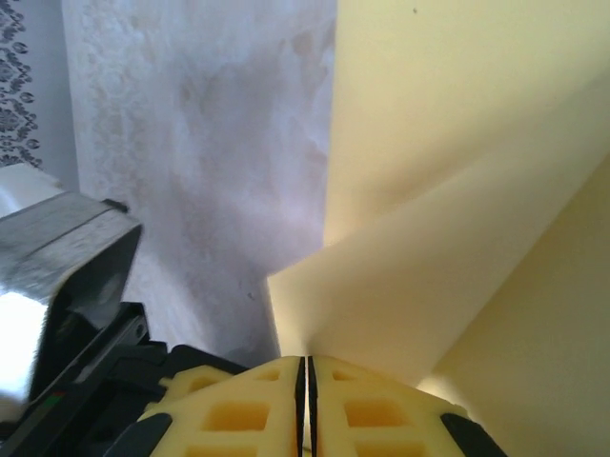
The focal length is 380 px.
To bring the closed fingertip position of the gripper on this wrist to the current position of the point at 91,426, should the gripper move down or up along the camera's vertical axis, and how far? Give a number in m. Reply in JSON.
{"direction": "down", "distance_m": 0.026}

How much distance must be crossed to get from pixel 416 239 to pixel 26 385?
0.341ft

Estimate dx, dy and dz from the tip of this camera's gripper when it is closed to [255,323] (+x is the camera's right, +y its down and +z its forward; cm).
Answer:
(-2.2, 0.5, 7.3)

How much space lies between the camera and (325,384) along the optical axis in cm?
7.4

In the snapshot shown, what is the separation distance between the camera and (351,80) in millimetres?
105

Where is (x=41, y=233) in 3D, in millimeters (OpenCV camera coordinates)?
(-62, 0, 87)

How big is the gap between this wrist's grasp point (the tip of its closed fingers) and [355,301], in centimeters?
2.4

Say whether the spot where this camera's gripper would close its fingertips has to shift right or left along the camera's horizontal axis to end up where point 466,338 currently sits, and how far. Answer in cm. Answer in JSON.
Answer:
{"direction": "right", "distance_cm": 3.7}

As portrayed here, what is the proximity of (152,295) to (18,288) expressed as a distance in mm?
216

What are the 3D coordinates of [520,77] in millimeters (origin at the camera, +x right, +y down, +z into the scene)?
(42, -30, 72)

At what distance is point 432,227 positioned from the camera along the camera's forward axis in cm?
8.9

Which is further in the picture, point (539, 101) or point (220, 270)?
point (220, 270)

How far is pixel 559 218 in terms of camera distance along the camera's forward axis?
7.0cm

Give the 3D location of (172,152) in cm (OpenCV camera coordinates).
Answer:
(-7.8, -4.7, 21.9)

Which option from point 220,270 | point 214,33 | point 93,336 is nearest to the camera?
point 93,336

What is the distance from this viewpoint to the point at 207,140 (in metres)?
0.18

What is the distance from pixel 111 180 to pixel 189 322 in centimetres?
19.0

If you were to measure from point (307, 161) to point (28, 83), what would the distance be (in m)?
0.53

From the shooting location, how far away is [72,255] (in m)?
0.09

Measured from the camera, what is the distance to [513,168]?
7.5 cm

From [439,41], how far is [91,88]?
386mm

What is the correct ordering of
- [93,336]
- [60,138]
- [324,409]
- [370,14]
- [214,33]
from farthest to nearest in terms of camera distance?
[60,138]
[214,33]
[93,336]
[370,14]
[324,409]

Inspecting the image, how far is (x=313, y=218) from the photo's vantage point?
0.414ft

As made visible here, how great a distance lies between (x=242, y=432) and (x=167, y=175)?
0.649 feet

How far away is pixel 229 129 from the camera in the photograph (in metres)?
0.16

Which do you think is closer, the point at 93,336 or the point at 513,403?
the point at 513,403

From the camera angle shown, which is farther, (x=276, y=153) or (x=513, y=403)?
(x=276, y=153)
